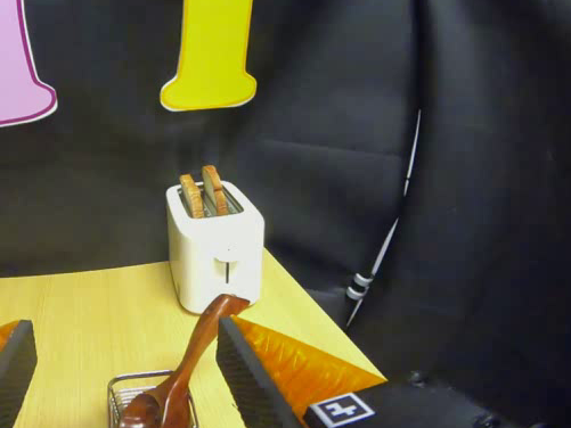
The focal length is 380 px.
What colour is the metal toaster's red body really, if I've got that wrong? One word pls White
the spot at pixel (102, 359) vs the spot at pixel (149, 151), which is further away spot at pixel (149, 151)
What's the additional depth of the spot at pixel (151, 282) compared with the wooden spoon @ (178, 377)? I need it in cm. 29.7
How far is the bench @ (64, 320) from where the picture was taken? I need it in cm. 46.5
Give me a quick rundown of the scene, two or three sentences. A pale wood-look table stands against a black sheet-like backdrop, with a white toaster near its back edge and a wire basket with a brown wooden utensil closer to the camera. Parts of pink and yellow cutouts show at the top. Orange and black gripper parts come in from the bottom and left edges.
Give me the range from the camera to the spot at pixel (291, 370). I need it in cm. 11.3
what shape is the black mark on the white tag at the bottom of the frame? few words a plus or cross
